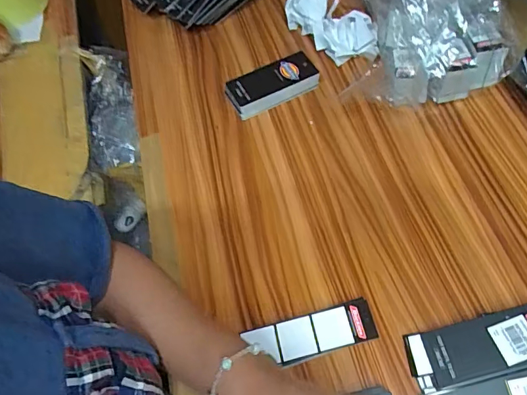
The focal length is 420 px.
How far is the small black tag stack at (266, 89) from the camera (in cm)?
51.9
